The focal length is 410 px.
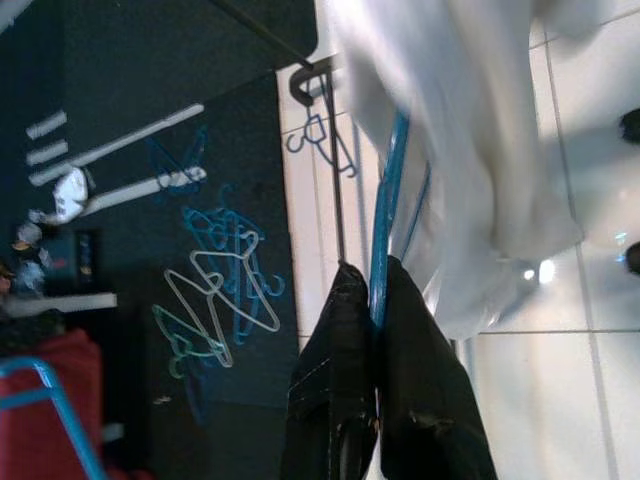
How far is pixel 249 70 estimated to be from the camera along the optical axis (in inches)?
46.12

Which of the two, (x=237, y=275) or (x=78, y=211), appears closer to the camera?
(x=237, y=275)

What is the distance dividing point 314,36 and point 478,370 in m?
0.936

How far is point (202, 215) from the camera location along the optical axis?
4.008ft

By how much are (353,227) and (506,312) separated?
0.388 meters

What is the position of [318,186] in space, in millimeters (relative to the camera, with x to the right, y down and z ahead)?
(-12, -135, 1042)

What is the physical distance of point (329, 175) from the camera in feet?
3.369

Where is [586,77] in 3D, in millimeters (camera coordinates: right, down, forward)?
(524, -321, 797)

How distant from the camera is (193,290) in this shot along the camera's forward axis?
1223 mm

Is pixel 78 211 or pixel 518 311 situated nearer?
pixel 518 311

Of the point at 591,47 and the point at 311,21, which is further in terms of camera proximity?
the point at 311,21

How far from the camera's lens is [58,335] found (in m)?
1.067

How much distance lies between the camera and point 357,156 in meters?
0.997

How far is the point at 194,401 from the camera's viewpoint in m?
1.193

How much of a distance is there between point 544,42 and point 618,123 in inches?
9.07

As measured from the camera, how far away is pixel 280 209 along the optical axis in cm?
108.6

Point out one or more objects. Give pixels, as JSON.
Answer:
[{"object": "thin blue hanger", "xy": [385, 200]}, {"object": "white garment", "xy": [470, 131]}]

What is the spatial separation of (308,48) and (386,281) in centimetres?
115.7
